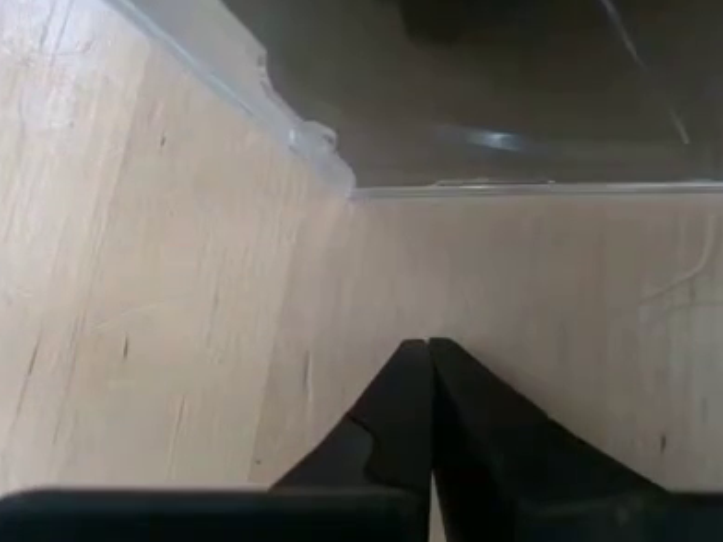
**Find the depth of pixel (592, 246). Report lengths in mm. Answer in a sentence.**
The distance from the camera to pixel (592, 246) is 95 millimetres.

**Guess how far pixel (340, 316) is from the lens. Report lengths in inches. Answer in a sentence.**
Pixel (340, 316) lies at roughly 4.2 inches from the camera.

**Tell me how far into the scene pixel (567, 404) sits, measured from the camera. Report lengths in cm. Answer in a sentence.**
From the lens, pixel (567, 404) is about 9.3 centimetres away.

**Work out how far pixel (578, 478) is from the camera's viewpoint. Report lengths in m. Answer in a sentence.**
Pixel (578, 478) is at a depth of 0.062 metres.

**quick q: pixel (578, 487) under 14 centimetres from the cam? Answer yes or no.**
yes

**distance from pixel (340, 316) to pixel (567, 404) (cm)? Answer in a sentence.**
Between pixel (340, 316) and pixel (567, 404), the distance is 4.0 centimetres.

